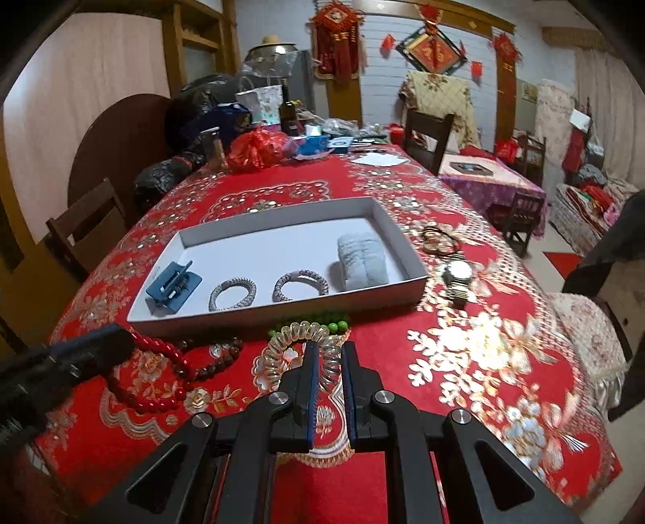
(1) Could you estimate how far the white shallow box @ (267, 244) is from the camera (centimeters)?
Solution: Roughly 36.0 cm.
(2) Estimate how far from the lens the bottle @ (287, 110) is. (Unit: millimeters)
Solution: Roughly 843 mm.
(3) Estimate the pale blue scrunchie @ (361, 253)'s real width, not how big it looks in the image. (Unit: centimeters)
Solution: Roughly 4.8 cm.
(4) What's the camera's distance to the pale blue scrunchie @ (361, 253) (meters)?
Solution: Roughly 0.261 m.
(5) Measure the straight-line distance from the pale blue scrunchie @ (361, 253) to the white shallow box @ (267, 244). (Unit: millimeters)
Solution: Roughly 161 mm.
